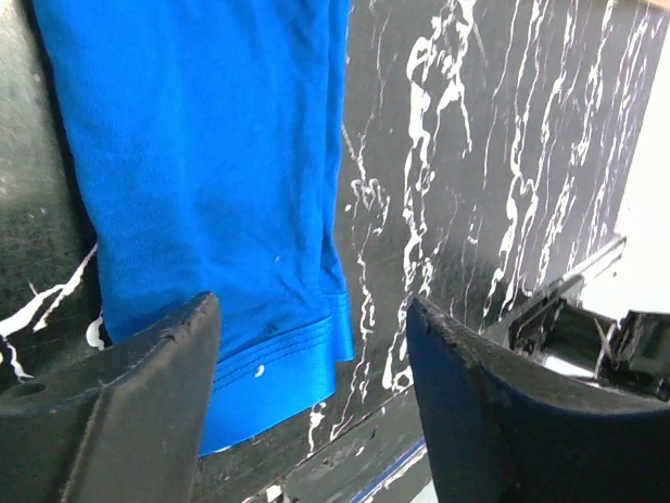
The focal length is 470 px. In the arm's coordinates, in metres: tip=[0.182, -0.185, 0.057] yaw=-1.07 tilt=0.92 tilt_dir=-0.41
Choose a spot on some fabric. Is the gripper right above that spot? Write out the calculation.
Fabric: pixel (197, 65)
Where the gripper would land: (251, 275)
Gap right in the picture ≈ -0.014 m
Gap up in the picture ≈ 0.070 m
Picture right, in the arm's axes = (cos(yaw), sin(yaw)) = (cos(-1.07), sin(-1.07)) = (0.480, -0.877)
Picture up, in the arm's axes = (-sin(yaw), cos(yaw)) = (0.877, 0.480)
Move = gap right × picture right + gap up × picture up = -0.014 × (0.480, -0.877) + 0.070 × (0.877, 0.480) = (0.055, 0.046) m
Target = tip + move = (0.182, -0.185) + (0.055, 0.046) = (0.237, -0.139) m
Distance to move = √(0.055² + 0.046²) = 0.072 m
Lined up (within 0.02 m)? 0.072 ≥ 0.02, so no
